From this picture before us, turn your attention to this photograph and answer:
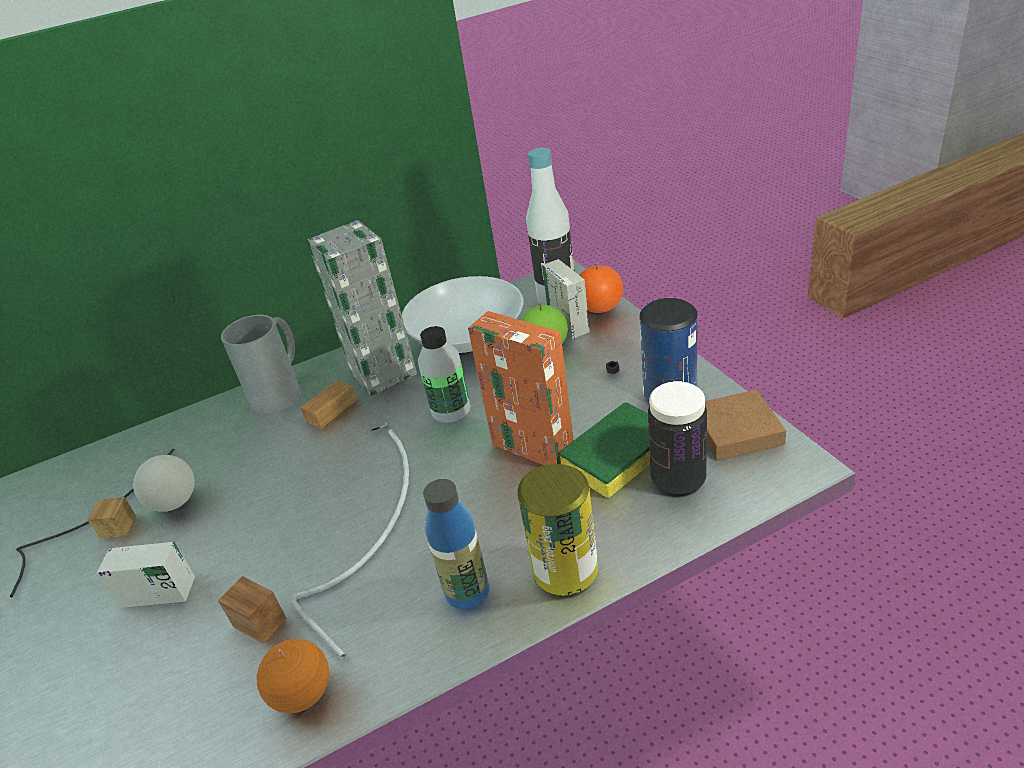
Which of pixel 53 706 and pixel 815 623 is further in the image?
pixel 815 623

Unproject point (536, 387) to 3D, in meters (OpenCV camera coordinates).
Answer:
(0.026, 0.004, 0.856)

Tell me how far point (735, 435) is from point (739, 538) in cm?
12.7

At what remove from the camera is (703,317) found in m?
2.288

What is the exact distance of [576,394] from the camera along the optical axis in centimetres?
102.7

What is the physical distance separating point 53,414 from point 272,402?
1.946 feet

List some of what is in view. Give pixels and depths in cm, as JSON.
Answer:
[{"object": "block", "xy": [112, 517], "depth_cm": 91.7}]

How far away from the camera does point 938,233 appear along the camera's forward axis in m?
2.187

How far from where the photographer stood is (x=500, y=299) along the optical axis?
46.89 inches

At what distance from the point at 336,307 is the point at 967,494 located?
1367 millimetres

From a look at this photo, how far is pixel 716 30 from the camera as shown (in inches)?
173.58

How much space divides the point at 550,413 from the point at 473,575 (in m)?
0.199

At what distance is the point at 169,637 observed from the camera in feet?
2.663

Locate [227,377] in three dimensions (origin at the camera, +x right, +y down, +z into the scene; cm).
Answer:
(-54.2, -1.2, 153.0)

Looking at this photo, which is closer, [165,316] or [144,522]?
[144,522]

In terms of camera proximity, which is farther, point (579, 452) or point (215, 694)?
point (579, 452)

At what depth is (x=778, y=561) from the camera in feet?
5.231

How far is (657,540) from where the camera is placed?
823 millimetres
